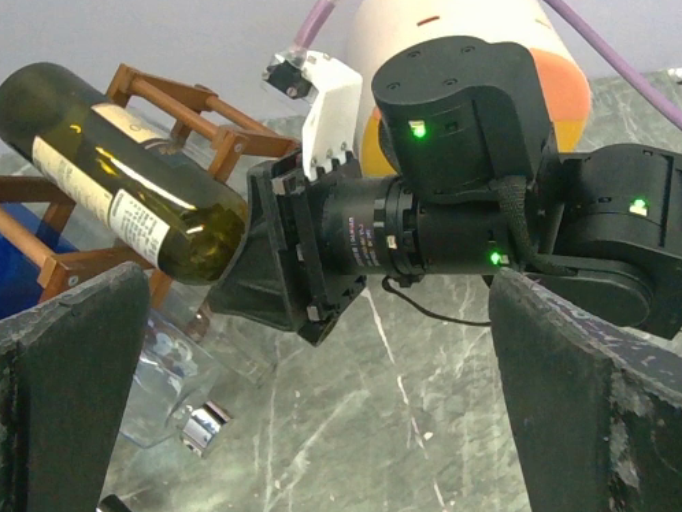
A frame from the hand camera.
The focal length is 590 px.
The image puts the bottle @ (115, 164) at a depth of 399 millimeters.
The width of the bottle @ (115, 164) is 74 millimeters.
